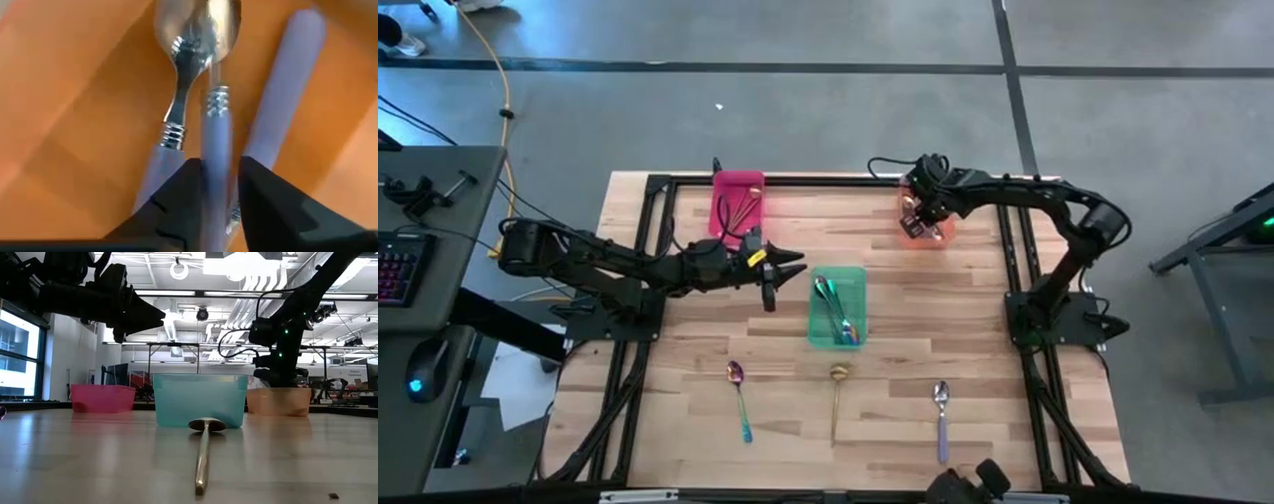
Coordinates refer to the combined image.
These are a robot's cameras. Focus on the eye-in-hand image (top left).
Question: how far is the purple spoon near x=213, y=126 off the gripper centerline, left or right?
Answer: 0.2cm left.

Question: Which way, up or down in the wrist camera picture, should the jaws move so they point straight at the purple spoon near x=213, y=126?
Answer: Up.

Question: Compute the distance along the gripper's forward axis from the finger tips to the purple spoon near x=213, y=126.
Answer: About 1.3cm.

